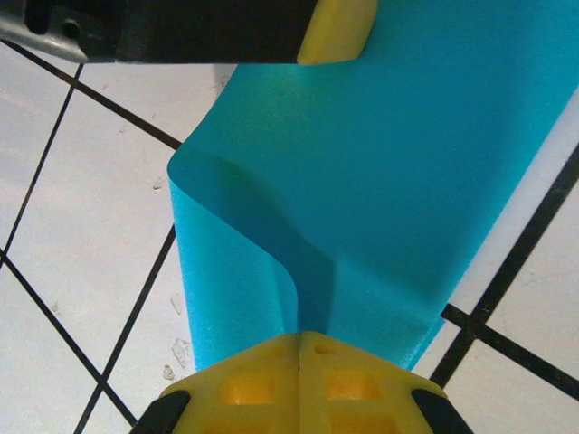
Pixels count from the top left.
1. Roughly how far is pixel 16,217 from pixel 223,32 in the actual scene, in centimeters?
They're about 18.0 centimeters apart.
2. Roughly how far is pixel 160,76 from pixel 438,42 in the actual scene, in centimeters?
They're about 10.8 centimeters apart.
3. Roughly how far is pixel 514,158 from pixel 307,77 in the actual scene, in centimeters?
They're about 5.9 centimeters apart.
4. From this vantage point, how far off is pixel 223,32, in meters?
Close to 0.070 meters.
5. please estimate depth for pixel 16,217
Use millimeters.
Roughly 187 millimeters from the viewpoint.
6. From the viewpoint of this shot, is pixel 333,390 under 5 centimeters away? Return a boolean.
False
